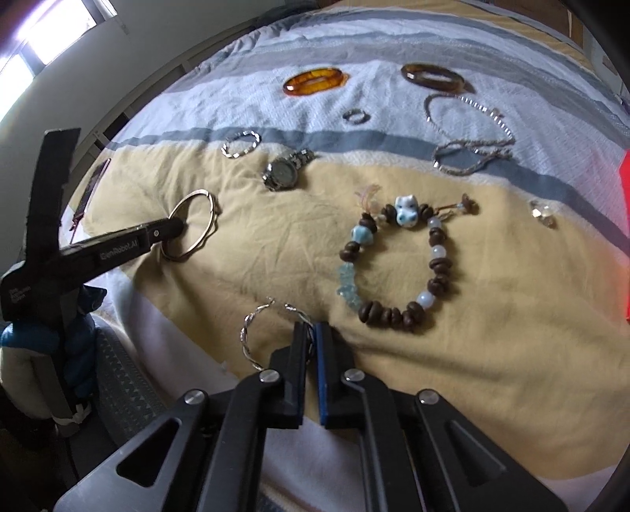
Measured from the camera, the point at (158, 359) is 13.2 cm away.
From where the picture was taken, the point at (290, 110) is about 21.4 cm away.
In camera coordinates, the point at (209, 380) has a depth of 12.0 cm.
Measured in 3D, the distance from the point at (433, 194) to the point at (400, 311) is 7.5 cm.
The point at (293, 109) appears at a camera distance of 21.2 cm.
